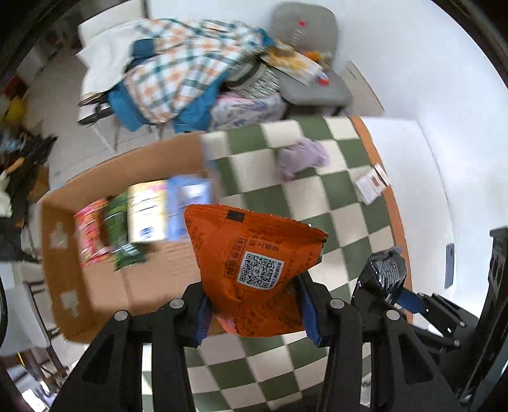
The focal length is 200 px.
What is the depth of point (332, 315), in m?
0.072
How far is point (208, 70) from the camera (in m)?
0.597
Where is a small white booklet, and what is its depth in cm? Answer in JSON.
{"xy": [370, 185], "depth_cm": 38.0}
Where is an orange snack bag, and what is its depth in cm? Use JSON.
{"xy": [254, 257], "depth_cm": 8.9}
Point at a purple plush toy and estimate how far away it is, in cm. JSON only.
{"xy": [302, 157], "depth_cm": 33.2}
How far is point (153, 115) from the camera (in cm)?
71.5
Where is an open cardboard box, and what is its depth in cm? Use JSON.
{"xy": [104, 288], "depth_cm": 27.1}
